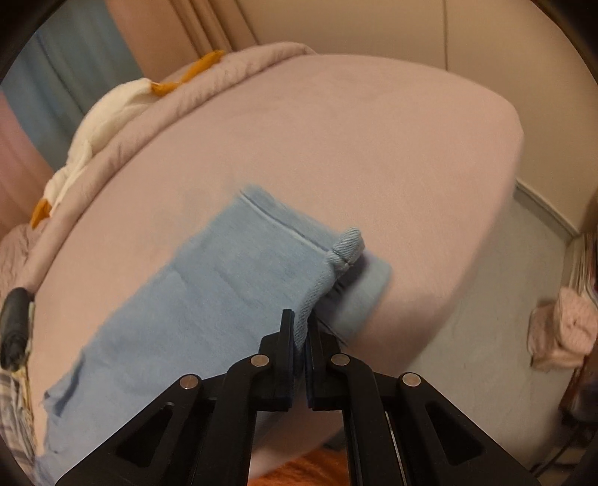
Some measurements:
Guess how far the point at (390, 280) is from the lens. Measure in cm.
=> 13.1 cm
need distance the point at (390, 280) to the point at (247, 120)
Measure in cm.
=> 30.5 cm
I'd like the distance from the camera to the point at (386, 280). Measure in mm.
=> 129 mm
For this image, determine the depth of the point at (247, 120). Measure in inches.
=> 11.8 in
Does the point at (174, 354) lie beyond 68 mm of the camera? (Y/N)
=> Y
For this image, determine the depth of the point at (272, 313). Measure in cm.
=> 13.4 cm
